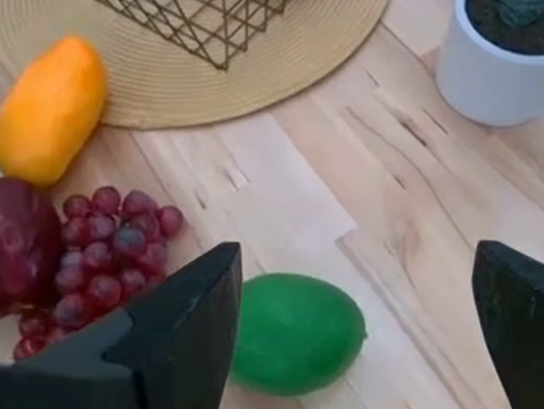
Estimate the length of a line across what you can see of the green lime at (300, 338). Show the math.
Physical size ≈ 6.3 cm
Opposite edges: (292, 396), (309, 276)
Size in the image = √((309 − 292)² + (396 − 276)²) = 121 px
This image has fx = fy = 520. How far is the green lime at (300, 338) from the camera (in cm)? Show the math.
Depth = focal length × physical size / size in the image = 520 × 6.3 / 121 = 27.1 cm
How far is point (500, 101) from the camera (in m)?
0.37
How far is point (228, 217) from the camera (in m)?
0.36
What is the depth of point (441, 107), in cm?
40.5
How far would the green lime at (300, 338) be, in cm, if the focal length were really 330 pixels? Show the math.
Depth = focal length × physical size / size in the image = 330 × 6.3 / 121 = 17.2 cm
